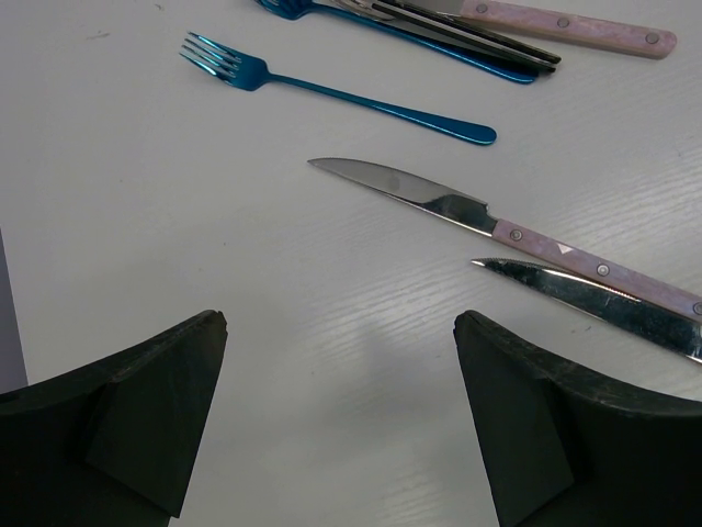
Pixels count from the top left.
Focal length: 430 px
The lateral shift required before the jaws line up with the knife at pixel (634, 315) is 5.8 inches right.
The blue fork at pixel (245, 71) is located 8.5 inches from the end effector's fingertips.
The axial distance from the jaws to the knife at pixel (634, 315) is 1.4 inches.
